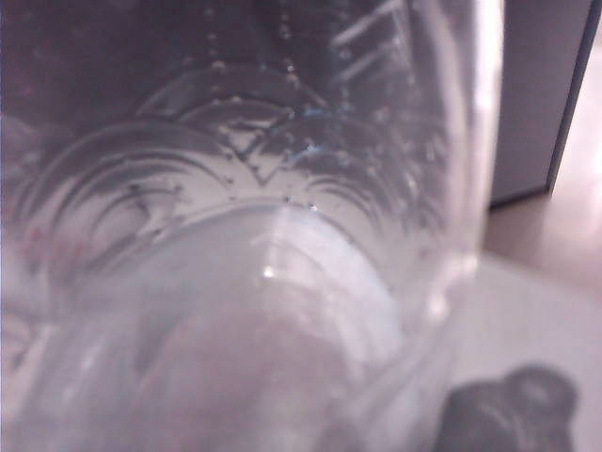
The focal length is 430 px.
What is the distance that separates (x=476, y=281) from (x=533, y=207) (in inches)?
78.69

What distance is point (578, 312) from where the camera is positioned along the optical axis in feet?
0.990

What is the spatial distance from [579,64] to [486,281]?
193.2 centimetres

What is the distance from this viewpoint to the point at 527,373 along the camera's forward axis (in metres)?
0.257

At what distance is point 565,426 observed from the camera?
8.83 inches

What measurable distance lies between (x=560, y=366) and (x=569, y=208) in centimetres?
212.0

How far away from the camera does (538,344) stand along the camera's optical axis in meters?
0.276

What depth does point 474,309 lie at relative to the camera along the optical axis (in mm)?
309

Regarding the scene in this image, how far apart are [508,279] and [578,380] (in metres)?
0.101

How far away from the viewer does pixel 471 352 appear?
0.896 feet

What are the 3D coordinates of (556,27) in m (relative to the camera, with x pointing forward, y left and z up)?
(1.663, -0.971, 0.764)

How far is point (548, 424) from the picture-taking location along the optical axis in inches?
8.89

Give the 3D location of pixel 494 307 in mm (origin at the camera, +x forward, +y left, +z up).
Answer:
(310, -135, -60)

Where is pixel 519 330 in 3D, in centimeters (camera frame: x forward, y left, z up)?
(28.8, -14.3, -7.1)

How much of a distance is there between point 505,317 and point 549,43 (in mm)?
1779

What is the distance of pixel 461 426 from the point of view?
227 millimetres

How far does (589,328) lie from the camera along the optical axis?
287 millimetres
